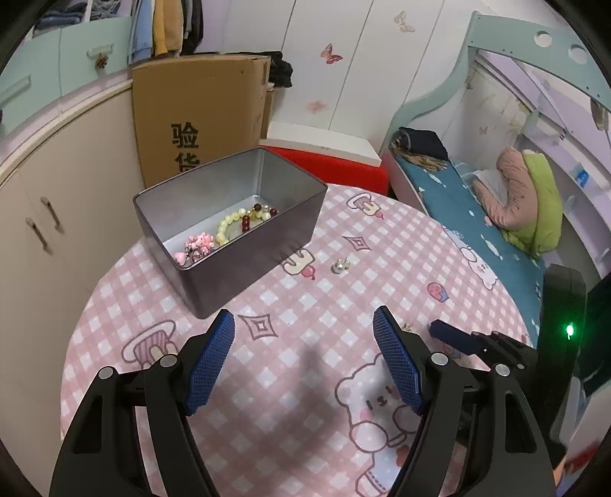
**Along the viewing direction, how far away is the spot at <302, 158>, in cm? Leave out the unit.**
113.4

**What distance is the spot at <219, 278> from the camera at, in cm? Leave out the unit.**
15.4

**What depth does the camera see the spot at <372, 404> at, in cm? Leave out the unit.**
15.2

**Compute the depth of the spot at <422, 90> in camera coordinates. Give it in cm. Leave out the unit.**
107.1

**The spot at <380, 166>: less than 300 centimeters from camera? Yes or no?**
yes

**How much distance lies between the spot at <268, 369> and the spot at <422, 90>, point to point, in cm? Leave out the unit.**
164.1

